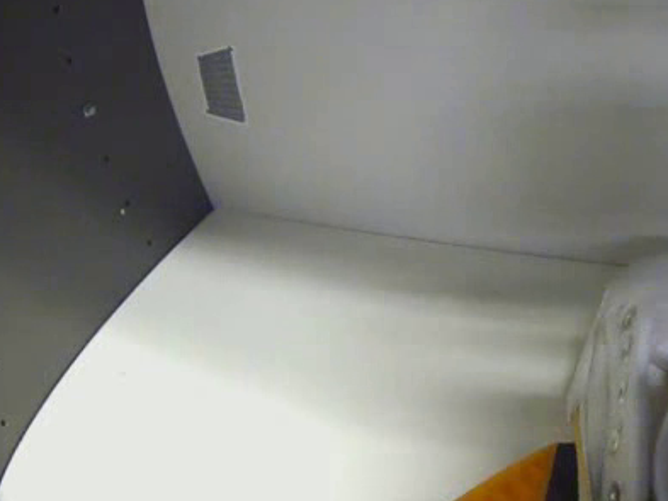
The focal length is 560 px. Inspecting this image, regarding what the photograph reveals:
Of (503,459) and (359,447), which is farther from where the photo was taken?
(359,447)

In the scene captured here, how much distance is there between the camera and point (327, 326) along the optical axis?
10.05 inches

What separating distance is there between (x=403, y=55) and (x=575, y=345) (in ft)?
0.502

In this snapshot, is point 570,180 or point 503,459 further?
point 570,180

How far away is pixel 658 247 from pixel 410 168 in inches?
4.81

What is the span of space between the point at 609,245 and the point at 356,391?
135 mm

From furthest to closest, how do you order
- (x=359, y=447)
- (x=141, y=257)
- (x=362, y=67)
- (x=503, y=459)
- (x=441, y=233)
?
(x=141, y=257), (x=441, y=233), (x=362, y=67), (x=359, y=447), (x=503, y=459)

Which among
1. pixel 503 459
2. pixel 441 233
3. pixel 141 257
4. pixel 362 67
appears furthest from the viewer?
pixel 141 257

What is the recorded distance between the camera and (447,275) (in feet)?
0.846

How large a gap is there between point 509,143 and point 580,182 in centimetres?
3.6

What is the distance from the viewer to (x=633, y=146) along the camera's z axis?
180 millimetres

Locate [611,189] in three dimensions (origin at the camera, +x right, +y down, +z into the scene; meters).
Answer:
(0.113, -0.029, 0.199)

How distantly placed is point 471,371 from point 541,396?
0.031m

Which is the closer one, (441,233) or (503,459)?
(503,459)

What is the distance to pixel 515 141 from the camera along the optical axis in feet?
0.685

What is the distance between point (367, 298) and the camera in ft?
0.861

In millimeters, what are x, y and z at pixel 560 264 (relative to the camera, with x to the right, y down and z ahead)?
(107, 8, 241)

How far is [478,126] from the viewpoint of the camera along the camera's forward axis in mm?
213

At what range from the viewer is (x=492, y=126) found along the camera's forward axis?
210 mm

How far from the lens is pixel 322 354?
9.58 inches

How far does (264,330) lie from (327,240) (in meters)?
0.072

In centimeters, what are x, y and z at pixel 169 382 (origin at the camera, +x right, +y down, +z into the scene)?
(-9.0, 7.1, 25.6)

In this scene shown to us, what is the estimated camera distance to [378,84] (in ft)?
0.741
